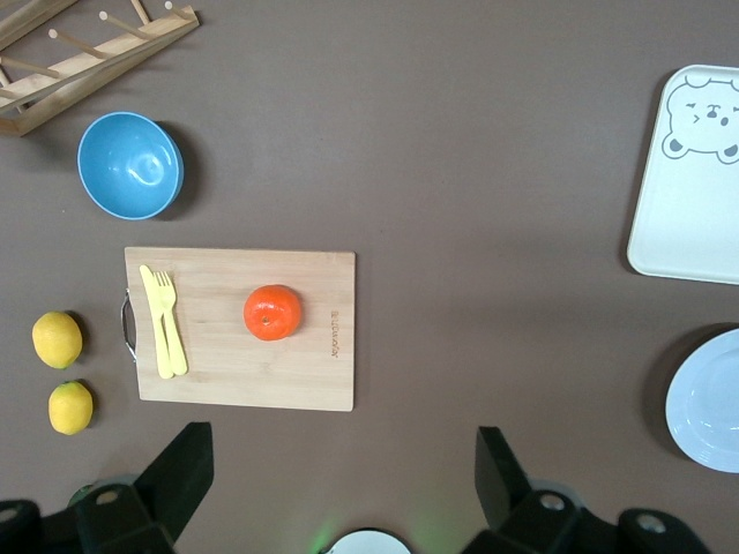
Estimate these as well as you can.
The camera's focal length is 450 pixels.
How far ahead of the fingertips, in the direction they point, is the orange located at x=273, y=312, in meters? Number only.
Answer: 0.42
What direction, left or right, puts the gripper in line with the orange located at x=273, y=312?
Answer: left
